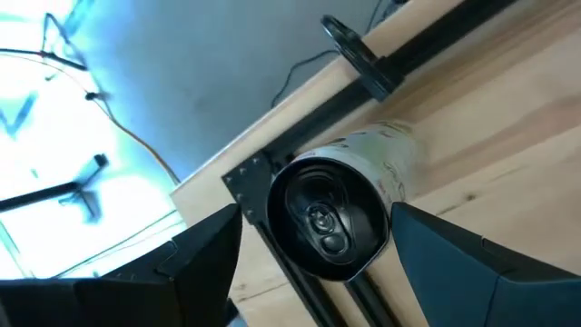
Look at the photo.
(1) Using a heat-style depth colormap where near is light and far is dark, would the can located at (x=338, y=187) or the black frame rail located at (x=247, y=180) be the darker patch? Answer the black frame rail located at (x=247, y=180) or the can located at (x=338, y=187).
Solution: The black frame rail
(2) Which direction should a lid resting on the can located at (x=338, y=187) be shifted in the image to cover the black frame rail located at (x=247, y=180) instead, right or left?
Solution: Left
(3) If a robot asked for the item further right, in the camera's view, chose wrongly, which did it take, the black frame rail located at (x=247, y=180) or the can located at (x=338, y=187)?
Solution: The black frame rail
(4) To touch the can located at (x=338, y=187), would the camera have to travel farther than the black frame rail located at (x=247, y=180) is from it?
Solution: No
